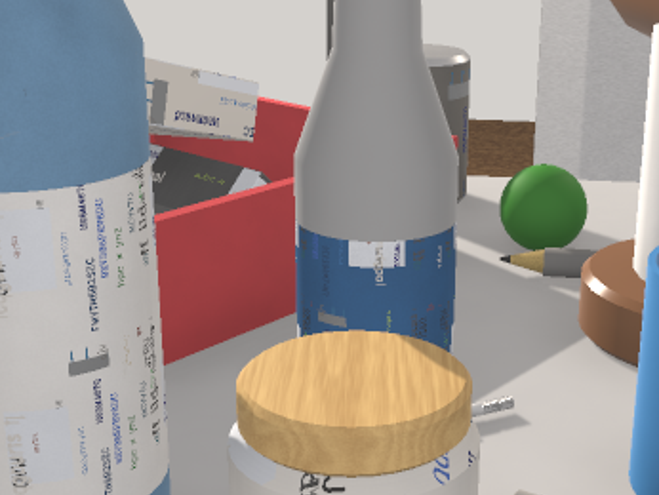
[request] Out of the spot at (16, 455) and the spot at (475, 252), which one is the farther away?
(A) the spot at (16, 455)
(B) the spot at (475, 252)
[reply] B
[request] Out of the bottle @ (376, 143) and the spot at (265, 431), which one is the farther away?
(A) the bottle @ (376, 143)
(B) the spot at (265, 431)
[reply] A
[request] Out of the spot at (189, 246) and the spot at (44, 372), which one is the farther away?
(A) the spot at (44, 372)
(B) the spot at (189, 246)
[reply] B
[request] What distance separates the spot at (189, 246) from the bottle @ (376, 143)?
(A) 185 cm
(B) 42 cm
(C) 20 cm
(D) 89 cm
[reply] C
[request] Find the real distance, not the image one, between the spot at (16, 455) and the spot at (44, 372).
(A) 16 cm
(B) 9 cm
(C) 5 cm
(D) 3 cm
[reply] D
